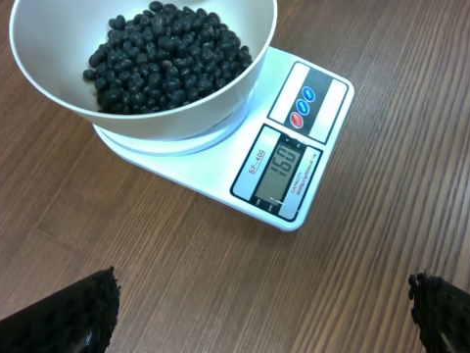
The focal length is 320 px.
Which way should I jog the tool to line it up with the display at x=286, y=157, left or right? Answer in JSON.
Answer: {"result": "right"}
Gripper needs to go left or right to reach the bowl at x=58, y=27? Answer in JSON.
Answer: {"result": "left"}
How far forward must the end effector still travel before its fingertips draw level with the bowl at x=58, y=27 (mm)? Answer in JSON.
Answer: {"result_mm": 183}
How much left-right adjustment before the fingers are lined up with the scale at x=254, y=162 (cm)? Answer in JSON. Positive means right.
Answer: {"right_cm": -1.5}
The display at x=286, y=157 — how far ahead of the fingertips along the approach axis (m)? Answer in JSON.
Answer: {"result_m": 0.173}
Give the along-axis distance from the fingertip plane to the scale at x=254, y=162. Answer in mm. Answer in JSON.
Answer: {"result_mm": 165}
